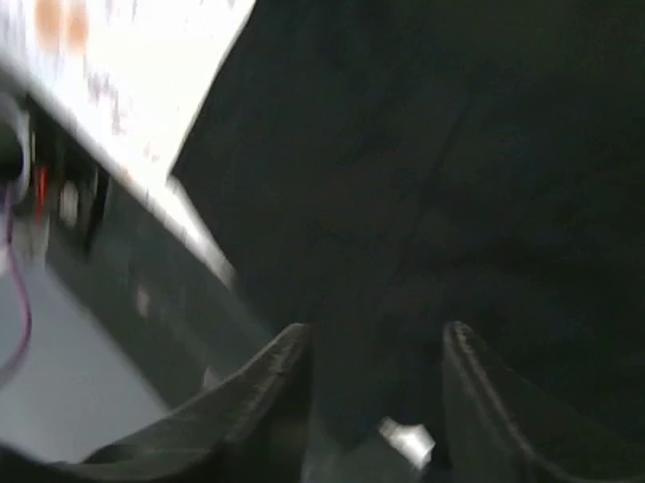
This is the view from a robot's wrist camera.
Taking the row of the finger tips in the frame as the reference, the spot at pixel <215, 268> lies above it.
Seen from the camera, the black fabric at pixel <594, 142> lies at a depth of 21.4 centimetres.
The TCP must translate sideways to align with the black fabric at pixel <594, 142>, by 7.3 centimetres to the right.
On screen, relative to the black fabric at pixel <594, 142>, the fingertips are lower.
